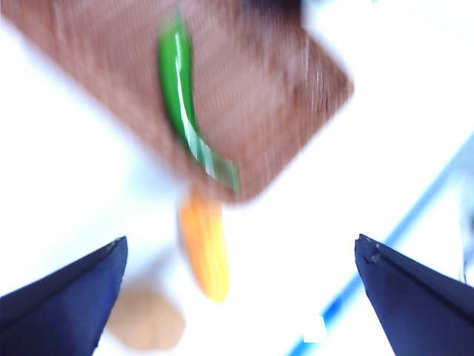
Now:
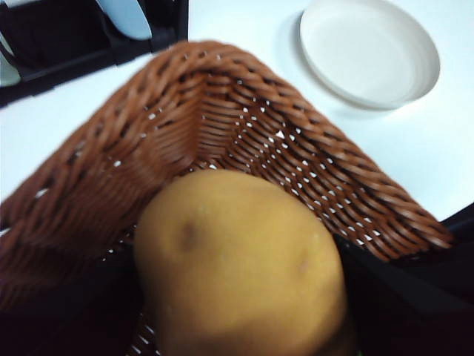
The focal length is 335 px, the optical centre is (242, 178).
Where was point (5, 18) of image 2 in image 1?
out of view
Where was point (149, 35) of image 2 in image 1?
out of view
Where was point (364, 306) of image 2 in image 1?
on the gripper
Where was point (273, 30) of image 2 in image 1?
out of view
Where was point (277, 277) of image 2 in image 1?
out of view
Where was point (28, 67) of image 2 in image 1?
out of view
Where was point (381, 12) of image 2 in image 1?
out of view
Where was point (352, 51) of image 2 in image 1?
out of view
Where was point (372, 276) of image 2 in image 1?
on the gripper
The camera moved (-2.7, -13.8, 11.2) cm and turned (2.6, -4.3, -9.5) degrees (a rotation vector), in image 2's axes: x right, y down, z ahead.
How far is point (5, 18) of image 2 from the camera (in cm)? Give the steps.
Same point in image 1: out of view, so can't triangulate
Depth by eye ≈ 38.2 cm
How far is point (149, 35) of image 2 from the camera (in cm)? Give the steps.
Same point in image 1: out of view, so can't triangulate
Depth by eye ≈ 39.2 cm
